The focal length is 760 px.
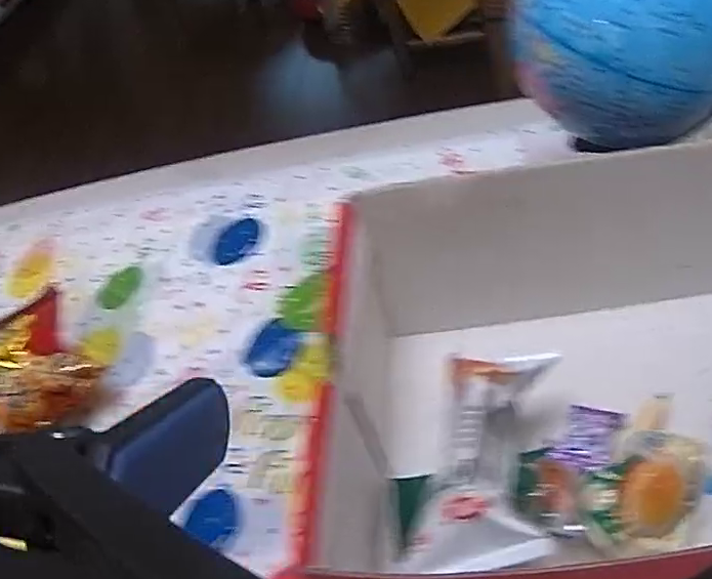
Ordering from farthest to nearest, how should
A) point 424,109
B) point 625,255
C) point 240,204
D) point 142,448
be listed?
point 424,109 → point 240,204 → point 625,255 → point 142,448

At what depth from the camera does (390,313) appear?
1.489 feet

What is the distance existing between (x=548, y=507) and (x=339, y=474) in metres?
0.093

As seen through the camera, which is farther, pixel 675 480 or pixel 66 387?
pixel 66 387

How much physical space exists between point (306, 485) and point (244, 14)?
9.276 ft

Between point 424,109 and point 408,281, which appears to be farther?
point 424,109

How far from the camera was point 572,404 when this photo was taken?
0.400m

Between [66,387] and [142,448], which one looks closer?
[142,448]

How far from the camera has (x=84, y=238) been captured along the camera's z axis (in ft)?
2.085

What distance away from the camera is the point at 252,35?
268.0cm

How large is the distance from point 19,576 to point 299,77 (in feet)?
7.894

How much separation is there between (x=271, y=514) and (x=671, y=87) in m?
0.308

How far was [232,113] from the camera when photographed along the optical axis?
2294 mm

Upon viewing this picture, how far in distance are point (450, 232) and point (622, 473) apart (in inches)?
6.26

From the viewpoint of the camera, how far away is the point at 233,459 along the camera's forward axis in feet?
1.414

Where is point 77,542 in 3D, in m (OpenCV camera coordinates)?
(-0.030, 0.027, 0.075)

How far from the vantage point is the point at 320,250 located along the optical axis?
0.547m

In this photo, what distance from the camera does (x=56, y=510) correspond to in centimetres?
7.7

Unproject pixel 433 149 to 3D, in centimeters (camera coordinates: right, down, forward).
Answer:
(6.2, -11.2, 60.3)

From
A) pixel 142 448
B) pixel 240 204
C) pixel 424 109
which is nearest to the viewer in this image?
pixel 142 448

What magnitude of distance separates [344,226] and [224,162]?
30.2 cm

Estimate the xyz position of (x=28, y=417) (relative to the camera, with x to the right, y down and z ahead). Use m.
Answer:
(-0.209, 0.084, 0.449)

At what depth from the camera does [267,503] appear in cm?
40.4
